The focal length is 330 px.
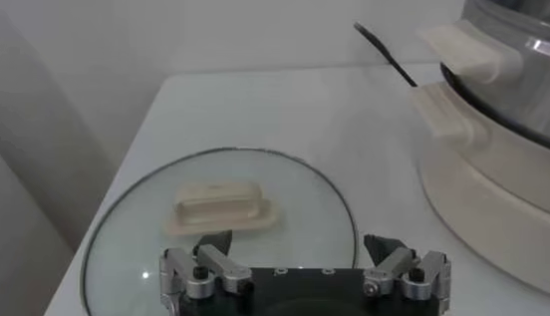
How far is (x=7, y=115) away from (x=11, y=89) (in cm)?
6.7

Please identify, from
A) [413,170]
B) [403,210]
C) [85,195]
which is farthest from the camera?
[85,195]

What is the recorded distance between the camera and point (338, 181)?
0.417 m

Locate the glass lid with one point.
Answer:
(222, 215)

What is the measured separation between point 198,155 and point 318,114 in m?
0.205

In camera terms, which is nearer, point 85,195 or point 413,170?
point 413,170

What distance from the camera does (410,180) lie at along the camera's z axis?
0.412m

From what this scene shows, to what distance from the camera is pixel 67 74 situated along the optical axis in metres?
0.634

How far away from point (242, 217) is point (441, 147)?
0.217 meters

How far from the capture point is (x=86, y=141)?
0.731m

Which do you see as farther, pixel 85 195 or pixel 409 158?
pixel 85 195

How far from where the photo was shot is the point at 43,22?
57.3 cm

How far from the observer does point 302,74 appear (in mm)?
642

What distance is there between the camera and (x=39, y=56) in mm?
609

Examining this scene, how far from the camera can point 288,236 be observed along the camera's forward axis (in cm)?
35.2

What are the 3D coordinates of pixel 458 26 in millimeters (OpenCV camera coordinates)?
(153, -109, 267)

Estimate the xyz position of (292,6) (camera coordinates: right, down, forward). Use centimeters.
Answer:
(3.1, -26.9, 58.2)

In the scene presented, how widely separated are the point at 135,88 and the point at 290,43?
321 millimetres
